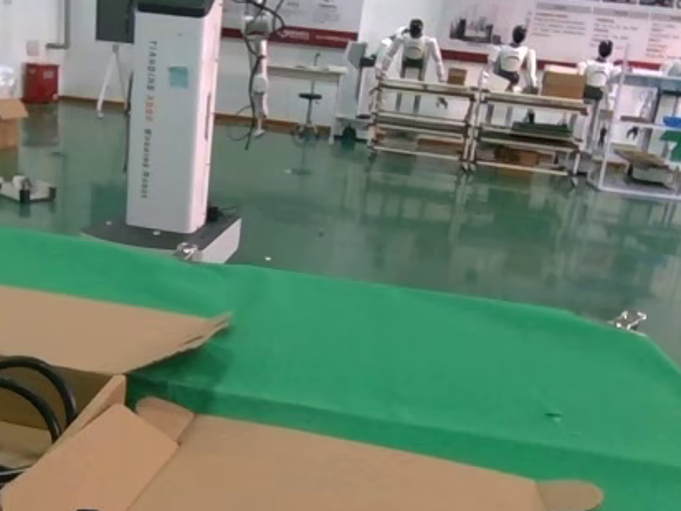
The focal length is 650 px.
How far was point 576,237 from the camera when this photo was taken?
4485 millimetres

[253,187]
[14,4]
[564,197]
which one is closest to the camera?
[253,187]

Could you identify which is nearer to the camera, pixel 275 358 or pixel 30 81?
pixel 275 358

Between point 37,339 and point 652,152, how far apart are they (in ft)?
21.267

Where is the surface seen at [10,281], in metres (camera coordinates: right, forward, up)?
(-0.348, 0.652, -0.028)

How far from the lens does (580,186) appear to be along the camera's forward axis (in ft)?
20.093

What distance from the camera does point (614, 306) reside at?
332.1cm

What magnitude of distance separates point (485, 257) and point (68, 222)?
2.338m

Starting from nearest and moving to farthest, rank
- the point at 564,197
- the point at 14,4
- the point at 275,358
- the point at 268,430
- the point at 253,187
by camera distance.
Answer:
the point at 268,430
the point at 275,358
the point at 253,187
the point at 564,197
the point at 14,4

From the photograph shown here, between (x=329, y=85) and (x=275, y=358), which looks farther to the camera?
(x=329, y=85)

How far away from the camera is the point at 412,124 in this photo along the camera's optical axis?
629.8 cm

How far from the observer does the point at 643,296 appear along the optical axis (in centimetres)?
353.9

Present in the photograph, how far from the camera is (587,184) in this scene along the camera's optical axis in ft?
20.498

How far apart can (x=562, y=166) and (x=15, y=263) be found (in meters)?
6.300

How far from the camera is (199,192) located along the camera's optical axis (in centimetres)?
261.3

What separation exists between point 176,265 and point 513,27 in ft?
21.132

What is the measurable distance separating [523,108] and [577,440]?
616.2 centimetres

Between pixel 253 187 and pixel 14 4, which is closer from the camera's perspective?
pixel 253 187

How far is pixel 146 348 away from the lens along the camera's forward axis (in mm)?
537

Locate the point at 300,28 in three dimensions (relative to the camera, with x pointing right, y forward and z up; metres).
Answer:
(-0.423, 6.623, 2.318)

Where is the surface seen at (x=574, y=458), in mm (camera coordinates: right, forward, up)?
(172, 495, -151)

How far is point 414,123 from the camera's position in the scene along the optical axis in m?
6.292

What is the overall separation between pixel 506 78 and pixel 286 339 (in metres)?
6.217
